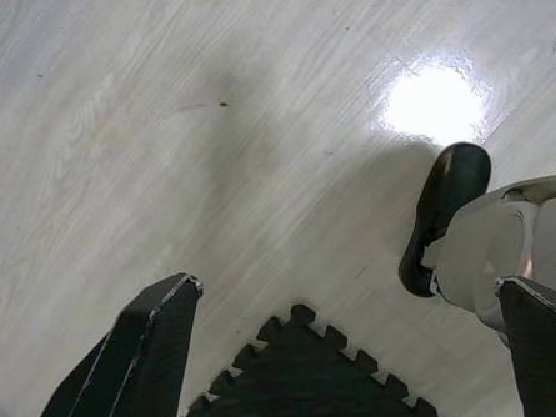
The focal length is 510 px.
Operator: What's the front-to-back distance from the surface at (x=410, y=259) to the surface at (x=39, y=207), relative to the camera? (Unit: mm)
Robot: 92
Operator: depth of the surface at (x=395, y=115)
(Unit: mm)
Robot: 592
Operator: How far are the surface at (x=515, y=347) and the surface at (x=410, y=259) from each other? (Unit: mm)
Robot: 517
Operator: Which is closest to the camera between the surface at (x=204, y=155) and the surface at (x=515, y=347)?
Robot: surface at (x=515, y=347)
Operator: Where along the depth axis is the surface at (x=49, y=196), counting from the camera? (Unit: mm)
Robot: 693
Operator: The surface at (x=105, y=107) to the surface at (x=49, y=196), how far? (Unit: mm)
Robot: 146
